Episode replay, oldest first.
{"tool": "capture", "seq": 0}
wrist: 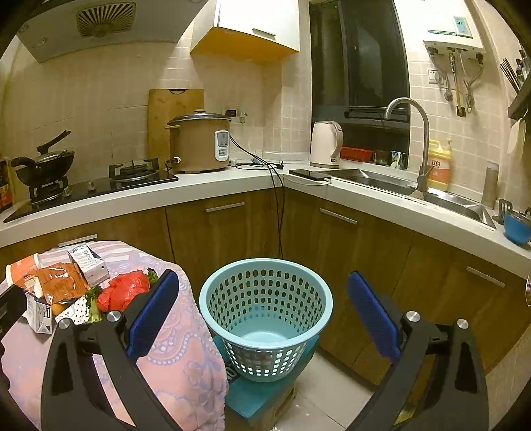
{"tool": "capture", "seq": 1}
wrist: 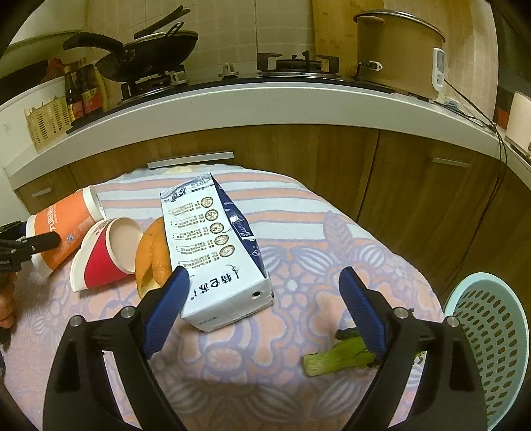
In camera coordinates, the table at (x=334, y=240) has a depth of 18.2 centimeters.
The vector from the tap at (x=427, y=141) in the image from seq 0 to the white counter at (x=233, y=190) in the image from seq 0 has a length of 80.0 centimeters.
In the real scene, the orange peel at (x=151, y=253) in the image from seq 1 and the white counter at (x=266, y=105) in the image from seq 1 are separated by 21.6 centimeters, point to point.
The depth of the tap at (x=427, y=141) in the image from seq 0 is 61.5 centimeters.
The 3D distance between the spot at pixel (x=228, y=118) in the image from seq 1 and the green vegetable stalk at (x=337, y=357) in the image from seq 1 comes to 27.7 centimeters.
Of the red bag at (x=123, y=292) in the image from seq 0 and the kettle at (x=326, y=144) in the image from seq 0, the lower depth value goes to the red bag.
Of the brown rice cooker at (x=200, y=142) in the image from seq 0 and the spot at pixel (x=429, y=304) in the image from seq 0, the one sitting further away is the brown rice cooker at (x=200, y=142) in the image from seq 0.
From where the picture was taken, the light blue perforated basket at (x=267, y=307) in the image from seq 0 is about 55.6 centimeters away.
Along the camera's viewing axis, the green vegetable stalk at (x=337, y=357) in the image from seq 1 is 10.0 centimeters out.
